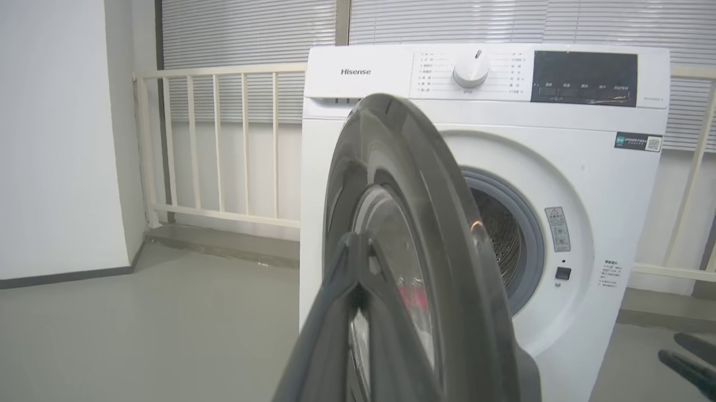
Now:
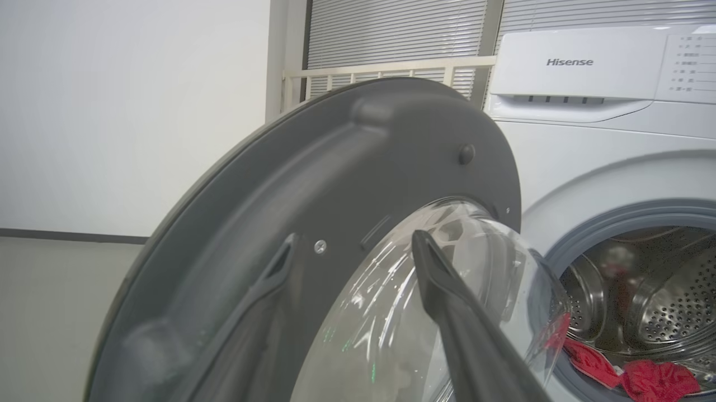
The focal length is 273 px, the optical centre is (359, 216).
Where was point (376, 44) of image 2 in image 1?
[237, 45]
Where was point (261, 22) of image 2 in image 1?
[96, 20]
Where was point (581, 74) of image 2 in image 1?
[364, 81]
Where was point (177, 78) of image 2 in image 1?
out of view
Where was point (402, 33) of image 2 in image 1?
[261, 36]
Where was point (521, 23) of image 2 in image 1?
[363, 31]
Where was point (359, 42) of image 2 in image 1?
[219, 43]
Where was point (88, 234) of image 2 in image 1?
out of view
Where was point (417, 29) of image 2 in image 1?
[275, 32]
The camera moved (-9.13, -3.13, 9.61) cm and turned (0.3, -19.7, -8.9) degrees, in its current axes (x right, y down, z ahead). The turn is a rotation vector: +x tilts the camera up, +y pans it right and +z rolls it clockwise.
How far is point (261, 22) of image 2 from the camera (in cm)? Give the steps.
Same point in image 1: (96, 20)
Lens distortion: too large to triangulate
Estimated depth: about 133.9 cm
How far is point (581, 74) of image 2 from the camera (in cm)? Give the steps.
Same point in image 1: (364, 81)
Lens distortion: too large to triangulate
Estimated depth: about 35.2 cm
